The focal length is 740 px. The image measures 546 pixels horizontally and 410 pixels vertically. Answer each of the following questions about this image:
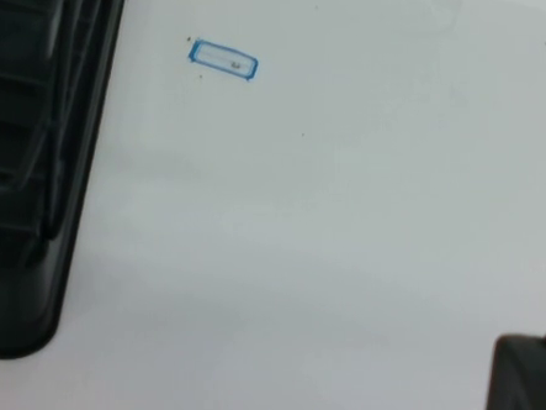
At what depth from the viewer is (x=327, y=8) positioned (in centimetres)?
49.7

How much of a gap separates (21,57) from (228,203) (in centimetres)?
16.5

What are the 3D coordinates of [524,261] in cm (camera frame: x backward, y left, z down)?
(-36.1, -11.9, 2.7)

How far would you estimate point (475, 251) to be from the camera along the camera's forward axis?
35.6 cm

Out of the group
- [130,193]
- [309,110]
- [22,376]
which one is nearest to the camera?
[22,376]

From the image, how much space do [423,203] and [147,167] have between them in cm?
13.8

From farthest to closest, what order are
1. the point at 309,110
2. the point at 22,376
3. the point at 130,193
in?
the point at 309,110, the point at 130,193, the point at 22,376

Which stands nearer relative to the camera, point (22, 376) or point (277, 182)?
point (22, 376)

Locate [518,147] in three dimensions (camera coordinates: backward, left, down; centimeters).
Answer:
(-43.5, -14.1, -3.3)

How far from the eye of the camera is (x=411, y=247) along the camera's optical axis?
344mm

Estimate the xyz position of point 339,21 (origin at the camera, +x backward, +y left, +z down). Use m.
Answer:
(-0.487, -0.044, -0.121)

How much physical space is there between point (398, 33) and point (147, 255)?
281mm

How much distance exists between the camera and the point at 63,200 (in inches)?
9.96

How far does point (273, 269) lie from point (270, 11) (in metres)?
0.224

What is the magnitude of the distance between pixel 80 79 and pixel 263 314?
13.5 cm

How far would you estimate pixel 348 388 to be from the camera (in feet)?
0.901

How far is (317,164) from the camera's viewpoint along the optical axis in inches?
14.58

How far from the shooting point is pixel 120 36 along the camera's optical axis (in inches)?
16.06

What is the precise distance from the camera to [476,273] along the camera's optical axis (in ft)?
1.130

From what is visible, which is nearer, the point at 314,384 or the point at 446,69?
the point at 314,384

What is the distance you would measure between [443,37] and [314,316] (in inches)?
11.23

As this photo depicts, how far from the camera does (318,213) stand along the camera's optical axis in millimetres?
343
